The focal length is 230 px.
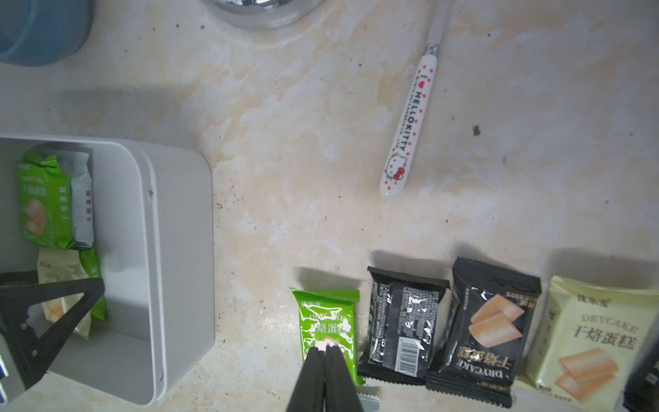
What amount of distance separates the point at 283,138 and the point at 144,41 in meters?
0.143

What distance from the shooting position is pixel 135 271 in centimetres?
23.0

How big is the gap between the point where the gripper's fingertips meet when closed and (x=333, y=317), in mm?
80

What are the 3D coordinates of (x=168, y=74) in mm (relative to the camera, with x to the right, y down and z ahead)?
(-128, -107, 189)

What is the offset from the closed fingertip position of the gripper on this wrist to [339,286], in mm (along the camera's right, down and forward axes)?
(11, 3, 87)

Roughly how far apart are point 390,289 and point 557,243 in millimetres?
105

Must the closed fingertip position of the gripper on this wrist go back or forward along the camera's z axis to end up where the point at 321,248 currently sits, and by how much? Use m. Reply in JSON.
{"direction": "forward", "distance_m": 0.086}

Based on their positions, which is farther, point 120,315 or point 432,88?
point 120,315

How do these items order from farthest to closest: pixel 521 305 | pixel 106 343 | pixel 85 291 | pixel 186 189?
pixel 106 343, pixel 85 291, pixel 186 189, pixel 521 305

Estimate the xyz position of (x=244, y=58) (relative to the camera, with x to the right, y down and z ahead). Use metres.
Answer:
(-0.060, -0.108, 0.172)

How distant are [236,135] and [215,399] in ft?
0.797

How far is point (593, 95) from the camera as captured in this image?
12.7 cm

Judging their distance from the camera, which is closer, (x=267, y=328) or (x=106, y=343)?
(x=267, y=328)

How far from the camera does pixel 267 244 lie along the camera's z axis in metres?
0.192

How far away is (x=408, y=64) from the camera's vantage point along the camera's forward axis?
0.147m

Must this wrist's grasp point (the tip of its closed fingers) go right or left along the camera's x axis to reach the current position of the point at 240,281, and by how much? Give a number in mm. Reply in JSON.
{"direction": "left", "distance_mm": 76}

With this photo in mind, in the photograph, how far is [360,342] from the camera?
7.28 inches

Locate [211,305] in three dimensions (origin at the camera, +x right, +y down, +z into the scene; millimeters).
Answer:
(-103, 78, 210)

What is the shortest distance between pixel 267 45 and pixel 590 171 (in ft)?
0.713

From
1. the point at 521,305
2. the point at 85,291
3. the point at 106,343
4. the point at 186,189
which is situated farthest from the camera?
the point at 106,343

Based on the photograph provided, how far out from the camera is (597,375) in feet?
0.445

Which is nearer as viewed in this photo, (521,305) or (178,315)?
(521,305)

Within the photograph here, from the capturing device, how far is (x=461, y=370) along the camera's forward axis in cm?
15.2

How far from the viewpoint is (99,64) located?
0.672 feet

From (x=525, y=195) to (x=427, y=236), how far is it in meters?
0.061

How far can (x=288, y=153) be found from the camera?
17.5 centimetres

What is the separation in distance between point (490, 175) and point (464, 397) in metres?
0.152
